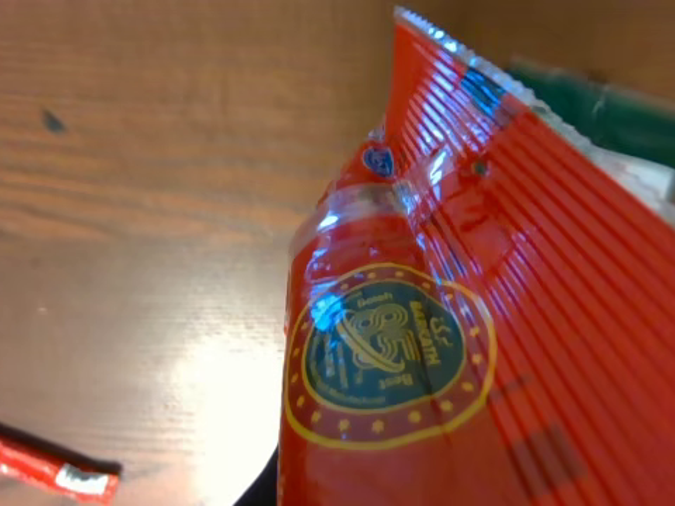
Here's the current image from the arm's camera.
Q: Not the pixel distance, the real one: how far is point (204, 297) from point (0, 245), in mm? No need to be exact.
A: Approx. 140 millimetres
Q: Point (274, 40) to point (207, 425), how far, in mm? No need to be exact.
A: Approx. 278 millimetres
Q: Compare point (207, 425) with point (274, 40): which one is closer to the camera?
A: Point (274, 40)
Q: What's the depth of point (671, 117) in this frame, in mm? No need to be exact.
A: Approx. 301 millimetres
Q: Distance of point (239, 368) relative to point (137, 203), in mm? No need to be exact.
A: Approx. 137 millimetres
